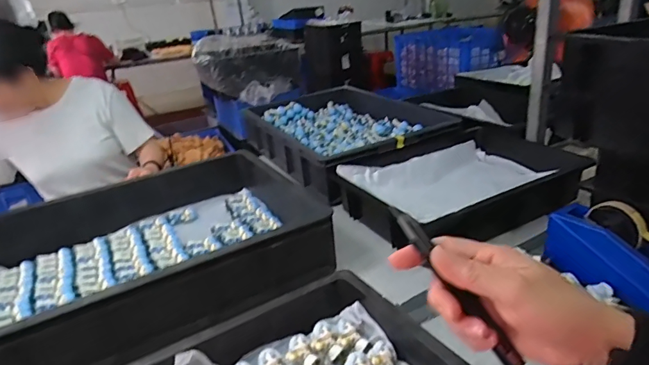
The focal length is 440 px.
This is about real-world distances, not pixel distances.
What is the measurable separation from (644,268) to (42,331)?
30.72 inches

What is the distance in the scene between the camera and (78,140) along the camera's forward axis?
123.4cm

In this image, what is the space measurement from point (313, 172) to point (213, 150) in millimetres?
1565

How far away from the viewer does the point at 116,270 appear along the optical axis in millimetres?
776

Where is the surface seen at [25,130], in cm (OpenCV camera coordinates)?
(-80.0, -13.8, 118.1)

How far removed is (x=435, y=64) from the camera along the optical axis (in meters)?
2.26

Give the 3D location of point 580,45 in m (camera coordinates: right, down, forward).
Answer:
(0.360, -0.194, 0.622)

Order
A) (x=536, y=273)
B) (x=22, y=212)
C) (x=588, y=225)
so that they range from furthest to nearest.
1. (x=22, y=212)
2. (x=588, y=225)
3. (x=536, y=273)

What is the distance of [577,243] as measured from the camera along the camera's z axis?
0.63 m

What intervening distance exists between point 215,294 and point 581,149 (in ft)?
2.22

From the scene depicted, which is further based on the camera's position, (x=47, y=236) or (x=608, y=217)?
(x=47, y=236)

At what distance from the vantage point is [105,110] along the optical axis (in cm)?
124.8

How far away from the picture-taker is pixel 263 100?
2.22 m

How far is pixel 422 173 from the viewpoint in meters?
0.97

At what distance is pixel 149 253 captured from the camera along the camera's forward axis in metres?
0.82

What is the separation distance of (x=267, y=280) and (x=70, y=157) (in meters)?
0.86

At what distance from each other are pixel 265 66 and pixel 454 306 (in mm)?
2143

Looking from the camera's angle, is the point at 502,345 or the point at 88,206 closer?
the point at 502,345

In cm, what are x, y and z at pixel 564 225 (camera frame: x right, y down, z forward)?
(35.1, 6.3, 64.8)

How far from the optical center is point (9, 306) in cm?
70.9

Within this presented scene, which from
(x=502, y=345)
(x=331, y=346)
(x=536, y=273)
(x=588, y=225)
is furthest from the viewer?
(x=588, y=225)

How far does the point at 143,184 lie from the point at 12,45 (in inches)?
23.26

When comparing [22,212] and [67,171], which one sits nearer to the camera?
[22,212]
